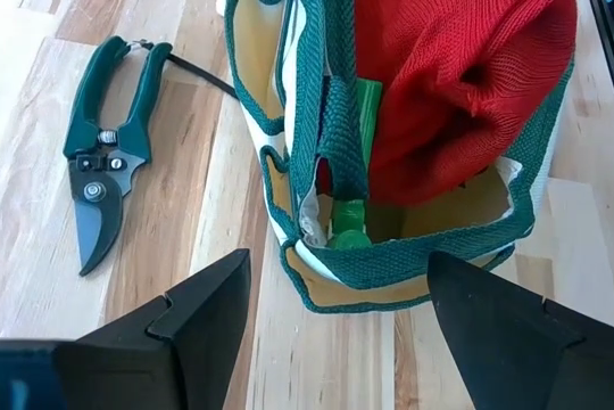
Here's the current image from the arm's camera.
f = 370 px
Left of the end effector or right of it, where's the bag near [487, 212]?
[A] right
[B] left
A
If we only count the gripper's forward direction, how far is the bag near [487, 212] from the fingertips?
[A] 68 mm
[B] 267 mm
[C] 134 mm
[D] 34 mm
D
